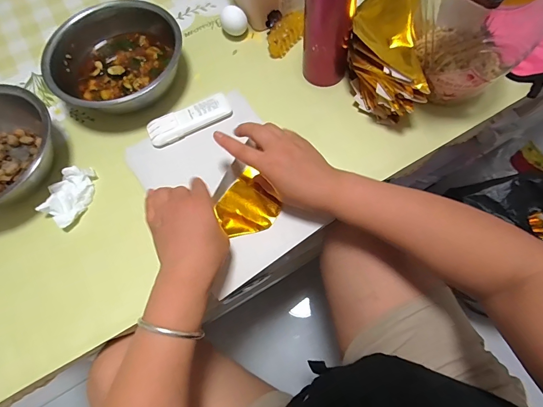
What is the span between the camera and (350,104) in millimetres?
506

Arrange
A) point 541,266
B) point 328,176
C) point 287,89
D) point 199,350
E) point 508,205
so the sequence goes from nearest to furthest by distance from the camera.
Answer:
point 541,266
point 328,176
point 199,350
point 287,89
point 508,205

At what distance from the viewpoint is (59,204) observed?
1.565 ft

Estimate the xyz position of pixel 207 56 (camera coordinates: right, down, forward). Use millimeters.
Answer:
(-107, -249, 566)

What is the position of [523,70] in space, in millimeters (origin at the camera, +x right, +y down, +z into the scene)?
(388, -205, 499)

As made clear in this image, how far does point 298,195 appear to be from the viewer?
1.275ft

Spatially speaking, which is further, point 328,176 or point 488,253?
point 328,176

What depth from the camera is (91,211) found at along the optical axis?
0.484m

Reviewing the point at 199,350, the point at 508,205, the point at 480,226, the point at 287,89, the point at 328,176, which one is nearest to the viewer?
the point at 480,226

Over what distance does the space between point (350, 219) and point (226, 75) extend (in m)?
0.336

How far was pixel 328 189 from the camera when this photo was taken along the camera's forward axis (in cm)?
38.5

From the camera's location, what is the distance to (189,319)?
33.0 centimetres

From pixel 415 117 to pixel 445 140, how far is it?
67 mm

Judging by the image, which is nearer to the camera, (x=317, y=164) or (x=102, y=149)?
(x=317, y=164)

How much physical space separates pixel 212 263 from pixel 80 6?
1.959 feet

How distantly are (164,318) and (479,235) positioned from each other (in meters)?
0.312

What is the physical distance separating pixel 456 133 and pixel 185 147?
41.1 centimetres

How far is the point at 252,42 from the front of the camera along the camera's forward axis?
1.860 feet

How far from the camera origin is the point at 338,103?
515mm

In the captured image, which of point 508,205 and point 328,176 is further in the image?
point 508,205

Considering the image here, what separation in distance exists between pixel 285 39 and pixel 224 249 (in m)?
0.365

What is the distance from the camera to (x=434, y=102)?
0.488m

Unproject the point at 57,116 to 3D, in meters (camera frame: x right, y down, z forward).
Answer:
(-0.341, -0.139, 0.547)
